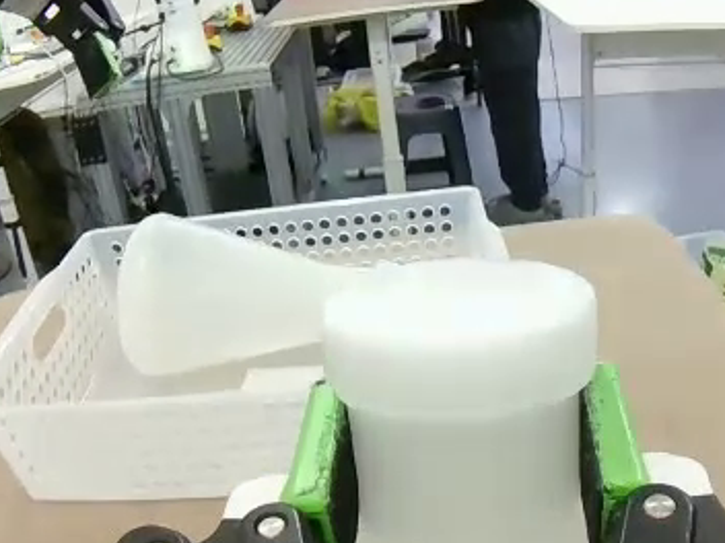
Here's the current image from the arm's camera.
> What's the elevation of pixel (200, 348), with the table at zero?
about 3.4cm
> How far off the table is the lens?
about 27.3cm
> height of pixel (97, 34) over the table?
about 22.3cm
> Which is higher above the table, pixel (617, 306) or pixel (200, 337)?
pixel (200, 337)
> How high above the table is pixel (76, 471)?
about 2.9cm
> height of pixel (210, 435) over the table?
about 5.1cm
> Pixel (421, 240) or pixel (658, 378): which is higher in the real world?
pixel (421, 240)
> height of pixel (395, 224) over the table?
about 6.0cm
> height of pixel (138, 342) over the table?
about 4.7cm
